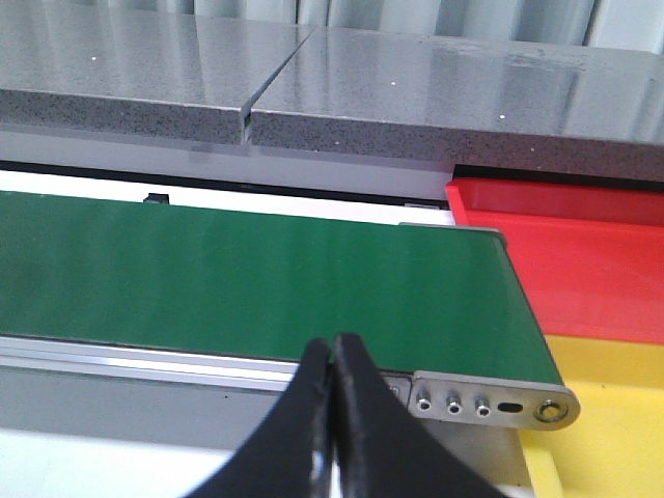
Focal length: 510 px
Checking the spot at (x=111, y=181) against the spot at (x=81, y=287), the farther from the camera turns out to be the spot at (x=111, y=181).
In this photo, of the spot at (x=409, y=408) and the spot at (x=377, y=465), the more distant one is the spot at (x=409, y=408).
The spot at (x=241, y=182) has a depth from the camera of 57.6 centimeters.
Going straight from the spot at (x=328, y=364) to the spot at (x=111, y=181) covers 55.0 centimeters.
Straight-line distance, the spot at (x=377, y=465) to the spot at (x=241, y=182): 52.8 centimeters.
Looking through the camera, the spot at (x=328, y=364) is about 9.8 centimeters away.
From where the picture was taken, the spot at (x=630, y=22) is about 102.8 centimeters away.
